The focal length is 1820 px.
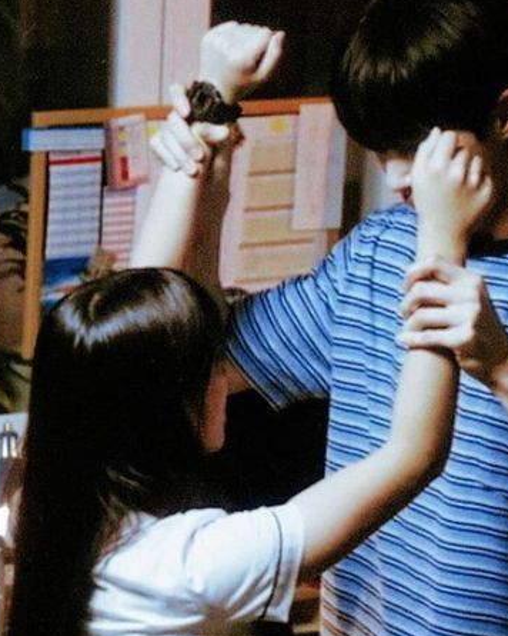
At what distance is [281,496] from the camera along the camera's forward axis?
225cm

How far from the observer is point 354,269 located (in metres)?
1.76

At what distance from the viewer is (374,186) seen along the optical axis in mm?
3261

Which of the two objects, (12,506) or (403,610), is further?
(12,506)

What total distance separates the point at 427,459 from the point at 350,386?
261 millimetres

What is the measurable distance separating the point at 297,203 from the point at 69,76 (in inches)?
18.2

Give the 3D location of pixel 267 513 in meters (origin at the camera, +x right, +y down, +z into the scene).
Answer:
(0.01, 0.17, 1.53)

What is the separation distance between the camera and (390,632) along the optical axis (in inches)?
65.9

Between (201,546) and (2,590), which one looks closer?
(201,546)

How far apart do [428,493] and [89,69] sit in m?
1.51

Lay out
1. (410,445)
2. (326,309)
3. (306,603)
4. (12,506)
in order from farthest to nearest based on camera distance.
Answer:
(306,603)
(12,506)
(326,309)
(410,445)

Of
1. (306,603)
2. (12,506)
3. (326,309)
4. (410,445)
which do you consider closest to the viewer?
(410,445)

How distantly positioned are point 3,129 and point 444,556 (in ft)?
4.85

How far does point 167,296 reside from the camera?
1565mm

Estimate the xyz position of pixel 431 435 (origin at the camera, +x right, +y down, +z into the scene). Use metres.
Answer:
(0.14, 0.10, 1.47)

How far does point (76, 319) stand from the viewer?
1554mm

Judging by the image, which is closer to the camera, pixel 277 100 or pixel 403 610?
pixel 403 610

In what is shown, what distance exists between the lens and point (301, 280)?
5.97 ft

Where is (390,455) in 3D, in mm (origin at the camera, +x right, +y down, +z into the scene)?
(112, 112, 1483)

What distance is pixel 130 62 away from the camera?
2957 mm

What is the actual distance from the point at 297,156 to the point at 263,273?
209mm

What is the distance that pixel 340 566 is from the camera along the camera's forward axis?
175 centimetres

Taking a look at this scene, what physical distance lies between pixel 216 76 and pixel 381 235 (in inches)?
8.6
